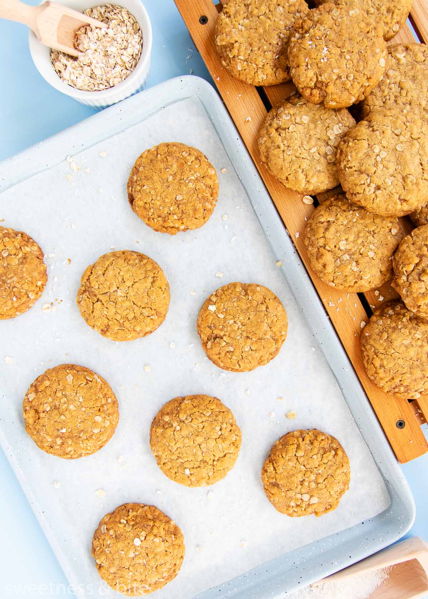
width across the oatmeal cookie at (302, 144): 7 cm
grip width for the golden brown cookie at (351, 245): 7 cm
